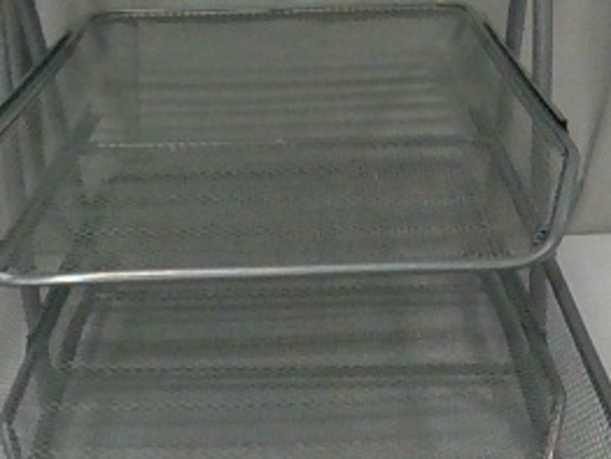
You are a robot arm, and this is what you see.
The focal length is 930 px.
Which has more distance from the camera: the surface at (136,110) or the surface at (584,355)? the surface at (136,110)
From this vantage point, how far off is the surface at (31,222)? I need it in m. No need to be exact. ~0.47 metres
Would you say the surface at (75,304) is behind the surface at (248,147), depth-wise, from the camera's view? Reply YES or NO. NO
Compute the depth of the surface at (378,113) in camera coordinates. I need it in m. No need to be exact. ~0.71 metres
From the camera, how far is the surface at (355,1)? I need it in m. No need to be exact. ~0.67 metres
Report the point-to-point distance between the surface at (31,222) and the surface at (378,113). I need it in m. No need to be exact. ~0.32 metres
